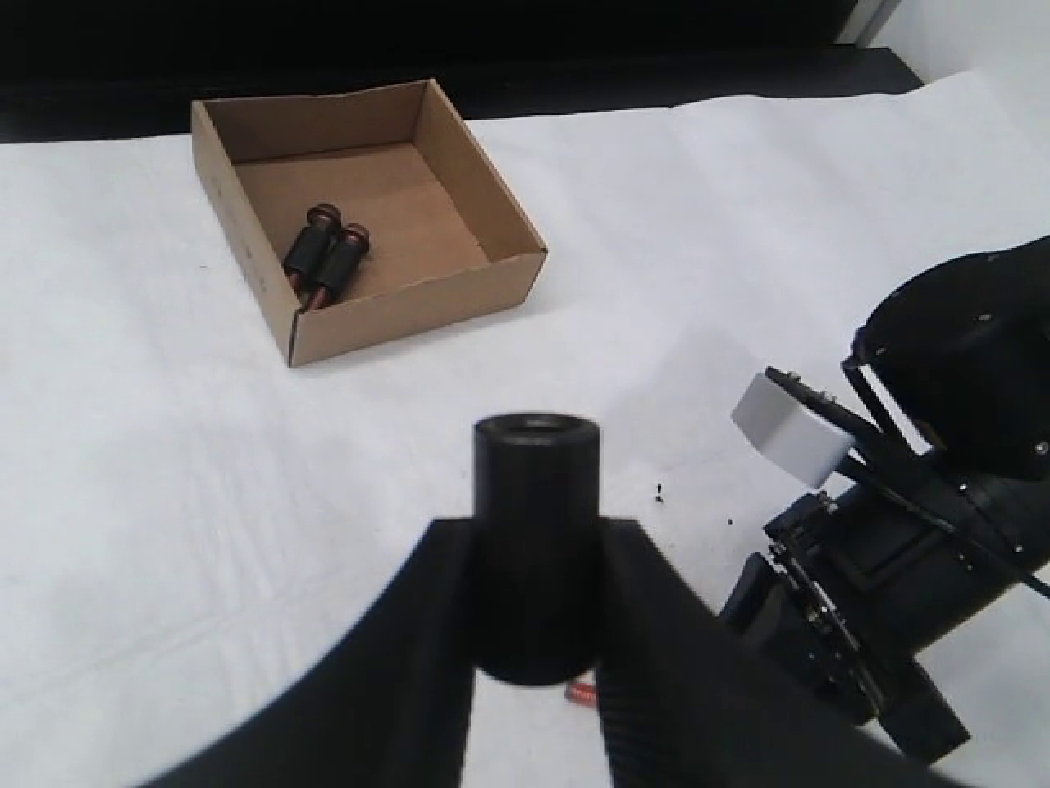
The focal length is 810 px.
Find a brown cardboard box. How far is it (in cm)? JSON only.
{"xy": [388, 155], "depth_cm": 52.5}
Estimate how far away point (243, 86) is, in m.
0.539
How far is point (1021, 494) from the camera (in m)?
0.262
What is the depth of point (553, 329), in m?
0.488
